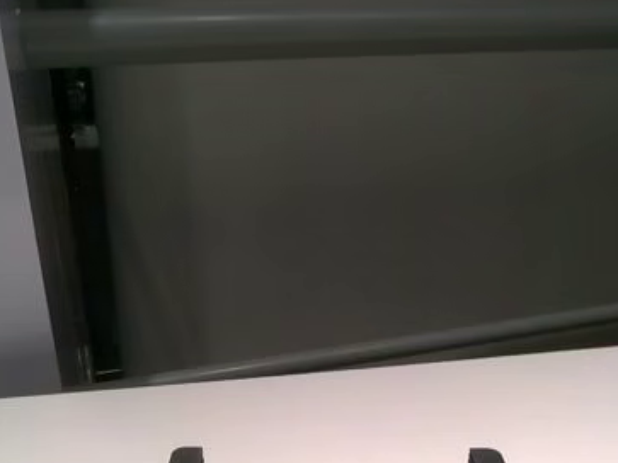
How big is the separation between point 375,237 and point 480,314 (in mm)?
229

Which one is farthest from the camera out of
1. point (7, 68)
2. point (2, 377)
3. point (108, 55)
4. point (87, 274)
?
point (87, 274)

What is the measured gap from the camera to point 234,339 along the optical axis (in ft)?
2.99

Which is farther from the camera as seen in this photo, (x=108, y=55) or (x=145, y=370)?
(x=145, y=370)

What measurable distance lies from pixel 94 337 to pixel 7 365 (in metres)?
0.42

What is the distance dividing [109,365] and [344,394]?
0.57 m

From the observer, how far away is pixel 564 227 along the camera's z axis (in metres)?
1.02

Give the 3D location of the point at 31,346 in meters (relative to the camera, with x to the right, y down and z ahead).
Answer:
(-0.200, 0.083, 0.472)

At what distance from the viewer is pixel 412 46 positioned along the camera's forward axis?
26.45 inches

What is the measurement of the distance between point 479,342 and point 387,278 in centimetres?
18.3

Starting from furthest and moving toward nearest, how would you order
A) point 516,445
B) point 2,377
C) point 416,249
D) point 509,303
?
point 509,303 → point 416,249 → point 2,377 → point 516,445

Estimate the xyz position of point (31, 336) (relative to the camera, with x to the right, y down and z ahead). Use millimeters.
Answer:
(-199, 75, 470)

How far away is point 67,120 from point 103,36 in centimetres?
27.7

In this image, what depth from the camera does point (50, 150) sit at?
69.5 centimetres

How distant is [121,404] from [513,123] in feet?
2.35

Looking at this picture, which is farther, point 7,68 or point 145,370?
point 145,370

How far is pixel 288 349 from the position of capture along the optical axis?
37.02 inches

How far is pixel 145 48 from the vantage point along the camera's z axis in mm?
580

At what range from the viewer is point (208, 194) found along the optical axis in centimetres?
85.0

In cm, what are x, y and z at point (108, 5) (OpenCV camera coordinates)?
(-23.1, -25.7, 78.3)

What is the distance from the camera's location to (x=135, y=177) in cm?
83.0

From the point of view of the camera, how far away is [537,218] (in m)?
1.00

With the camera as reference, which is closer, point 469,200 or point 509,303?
point 469,200
